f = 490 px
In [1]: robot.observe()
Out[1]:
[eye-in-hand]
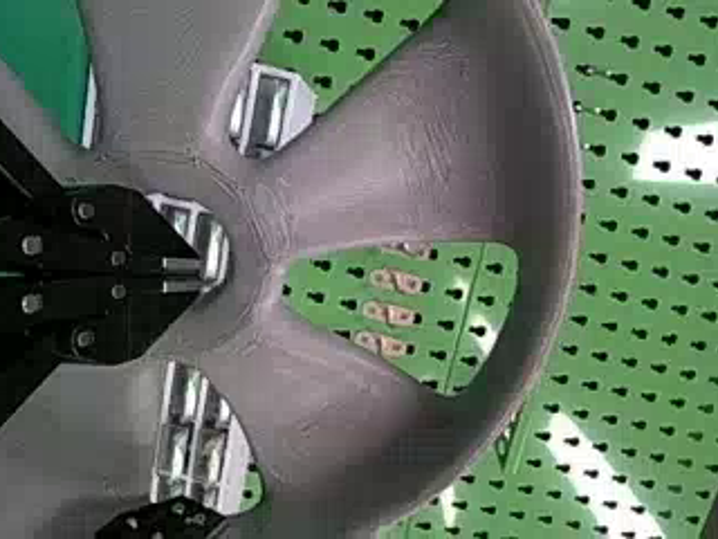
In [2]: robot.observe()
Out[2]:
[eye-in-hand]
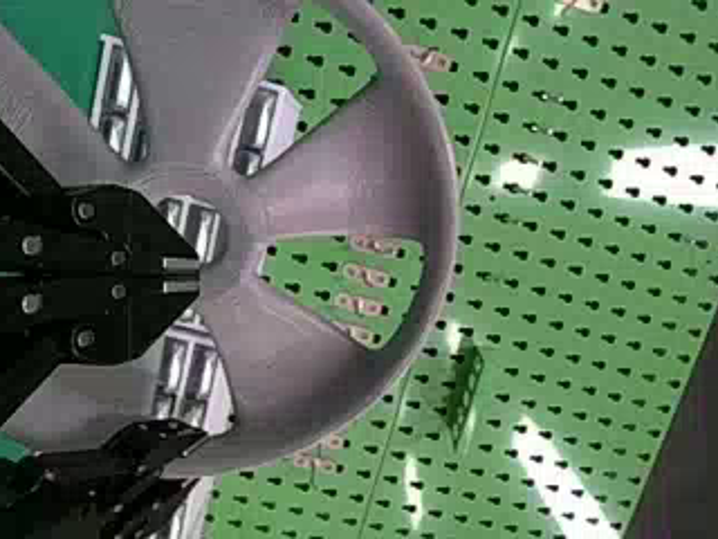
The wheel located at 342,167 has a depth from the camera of 26.0 cm.
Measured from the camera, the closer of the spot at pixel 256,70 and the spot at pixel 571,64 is the spot at pixel 256,70.
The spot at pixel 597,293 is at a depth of 80.0 cm.
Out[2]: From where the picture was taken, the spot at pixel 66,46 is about 54.1 cm away.
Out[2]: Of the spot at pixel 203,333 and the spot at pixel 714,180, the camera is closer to the spot at pixel 203,333.
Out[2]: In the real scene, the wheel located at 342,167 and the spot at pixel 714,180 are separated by 79.0 cm, point to point.
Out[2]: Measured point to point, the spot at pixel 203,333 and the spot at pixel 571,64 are 67.6 cm apart.
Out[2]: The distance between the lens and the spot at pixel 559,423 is 84.3 cm.
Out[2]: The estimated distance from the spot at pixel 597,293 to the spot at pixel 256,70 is 73.9 cm.
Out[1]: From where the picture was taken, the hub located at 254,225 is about 16.4 cm away.
